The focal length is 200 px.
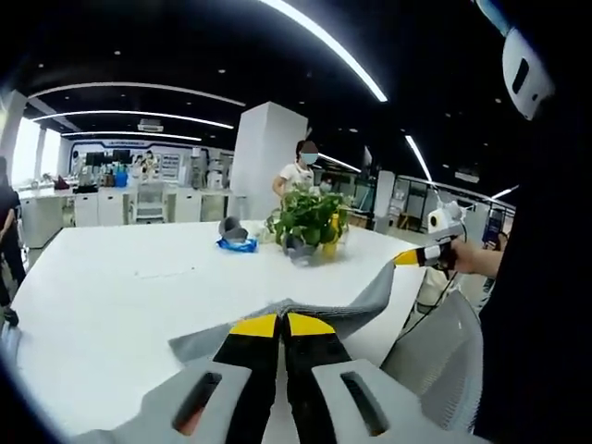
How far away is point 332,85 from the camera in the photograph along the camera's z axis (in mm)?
2505

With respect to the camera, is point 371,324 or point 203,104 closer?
point 371,324

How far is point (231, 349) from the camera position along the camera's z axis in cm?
6.8

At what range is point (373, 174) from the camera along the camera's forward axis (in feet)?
6.825

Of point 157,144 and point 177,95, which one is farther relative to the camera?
point 157,144

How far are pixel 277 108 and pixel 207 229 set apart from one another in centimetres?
326.8

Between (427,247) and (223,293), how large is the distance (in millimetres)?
507

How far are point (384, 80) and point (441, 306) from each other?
2.874 metres

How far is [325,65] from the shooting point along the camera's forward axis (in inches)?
79.55

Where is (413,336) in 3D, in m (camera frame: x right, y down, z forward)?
(0.291, 0.257, 0.330)

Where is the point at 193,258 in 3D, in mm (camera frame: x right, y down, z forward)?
(-354, 124, 665)

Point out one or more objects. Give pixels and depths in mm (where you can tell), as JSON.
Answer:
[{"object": "white table", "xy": [111, 287]}, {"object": "grey towel", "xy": [367, 309]}, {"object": "potted plant", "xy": [310, 208], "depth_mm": 836}, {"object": "blue dish", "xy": [239, 245], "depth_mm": 817}]

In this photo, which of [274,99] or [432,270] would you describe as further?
[274,99]

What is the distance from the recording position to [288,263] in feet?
2.559

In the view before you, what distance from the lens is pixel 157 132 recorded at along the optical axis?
4.752 meters

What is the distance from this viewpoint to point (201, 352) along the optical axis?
10.87 inches

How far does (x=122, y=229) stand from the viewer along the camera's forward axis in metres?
0.743

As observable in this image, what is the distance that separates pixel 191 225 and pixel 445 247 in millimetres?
1166
